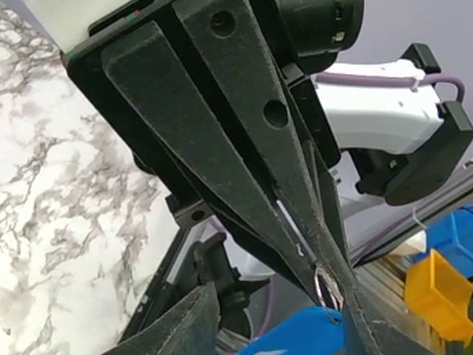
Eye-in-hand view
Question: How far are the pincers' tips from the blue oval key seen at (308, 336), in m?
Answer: About 0.03 m straight-line.

